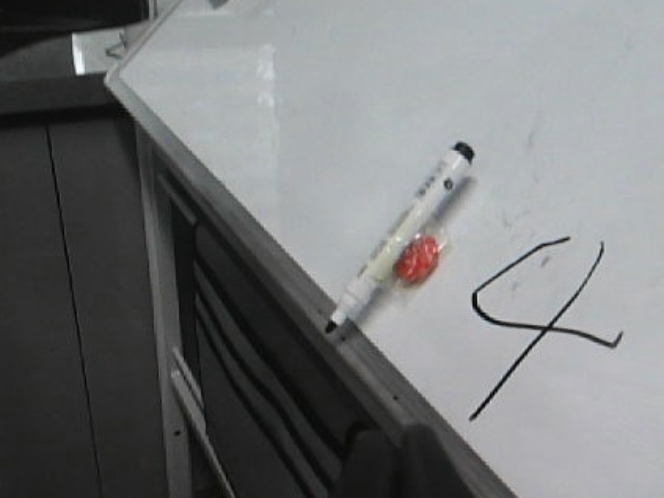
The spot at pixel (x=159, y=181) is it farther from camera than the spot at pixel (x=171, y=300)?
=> No
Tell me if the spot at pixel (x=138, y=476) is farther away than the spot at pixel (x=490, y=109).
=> Yes
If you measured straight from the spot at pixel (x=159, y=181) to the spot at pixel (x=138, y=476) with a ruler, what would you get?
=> 0.69 metres
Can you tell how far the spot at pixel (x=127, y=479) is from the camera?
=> 1.31 metres
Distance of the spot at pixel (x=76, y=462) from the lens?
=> 1.26 metres
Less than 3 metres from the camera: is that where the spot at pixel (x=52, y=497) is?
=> Yes
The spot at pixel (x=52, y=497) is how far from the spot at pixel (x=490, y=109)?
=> 1.08 metres
